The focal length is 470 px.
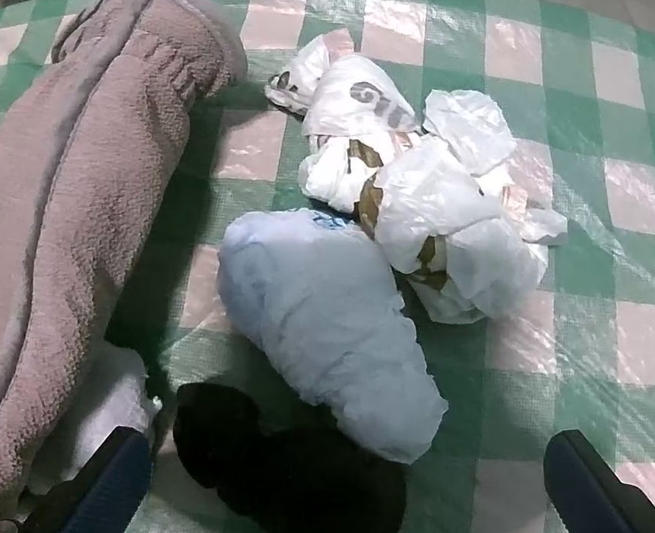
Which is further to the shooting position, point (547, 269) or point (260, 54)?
point (260, 54)

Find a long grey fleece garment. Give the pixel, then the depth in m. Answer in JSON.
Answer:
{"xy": [79, 236], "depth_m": 0.118}

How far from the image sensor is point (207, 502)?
14.9 centimetres

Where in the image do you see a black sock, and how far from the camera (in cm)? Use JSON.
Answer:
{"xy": [291, 495], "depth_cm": 12.2}

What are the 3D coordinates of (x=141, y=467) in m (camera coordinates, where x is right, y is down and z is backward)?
(-0.044, 0.046, -0.096)

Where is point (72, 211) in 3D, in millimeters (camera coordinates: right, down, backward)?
(-73, -17, -119)

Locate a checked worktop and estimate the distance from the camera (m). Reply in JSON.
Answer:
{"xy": [633, 266], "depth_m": 0.173}

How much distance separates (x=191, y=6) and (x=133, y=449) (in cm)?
14.0

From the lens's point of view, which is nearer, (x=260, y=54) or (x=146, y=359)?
(x=146, y=359)

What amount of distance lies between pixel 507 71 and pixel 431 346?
136 millimetres

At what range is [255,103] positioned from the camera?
20.4 centimetres

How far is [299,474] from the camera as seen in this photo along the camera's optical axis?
4.88 inches

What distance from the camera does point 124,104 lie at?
130mm

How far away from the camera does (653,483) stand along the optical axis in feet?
0.461

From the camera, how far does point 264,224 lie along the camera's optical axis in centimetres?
14.7

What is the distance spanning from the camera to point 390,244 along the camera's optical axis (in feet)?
0.461

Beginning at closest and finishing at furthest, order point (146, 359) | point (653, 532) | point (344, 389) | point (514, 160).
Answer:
1. point (653, 532)
2. point (344, 389)
3. point (146, 359)
4. point (514, 160)

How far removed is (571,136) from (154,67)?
6.99 inches

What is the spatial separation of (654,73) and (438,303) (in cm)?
18.9

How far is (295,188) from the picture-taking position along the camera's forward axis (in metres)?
0.192
